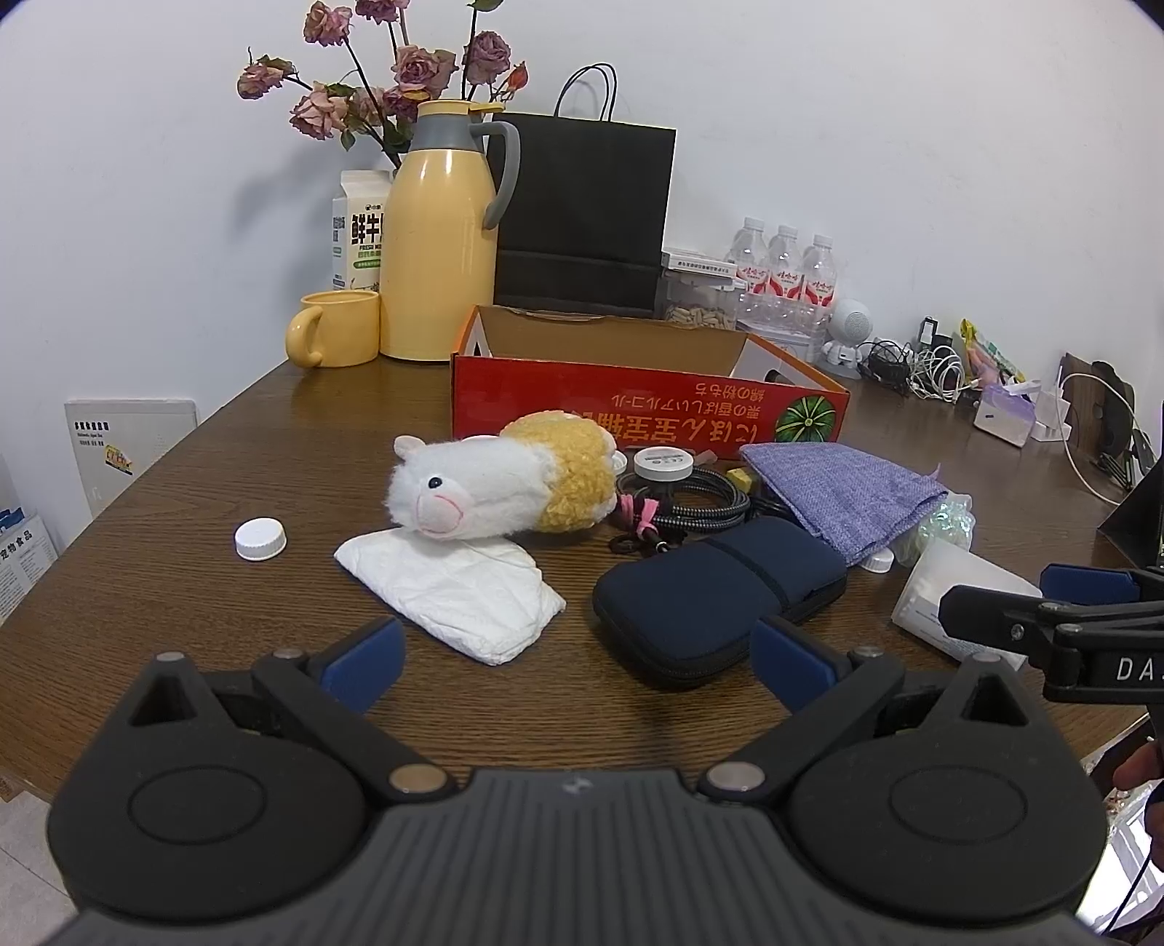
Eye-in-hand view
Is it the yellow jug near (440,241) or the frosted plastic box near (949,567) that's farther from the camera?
yellow jug
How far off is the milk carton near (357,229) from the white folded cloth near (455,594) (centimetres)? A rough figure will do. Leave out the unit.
56
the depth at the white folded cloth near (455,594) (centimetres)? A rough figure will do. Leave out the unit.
24
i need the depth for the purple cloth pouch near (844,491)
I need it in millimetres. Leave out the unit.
333
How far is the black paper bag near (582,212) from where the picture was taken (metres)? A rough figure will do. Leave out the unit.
0.67
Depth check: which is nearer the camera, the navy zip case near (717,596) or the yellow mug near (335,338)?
navy zip case
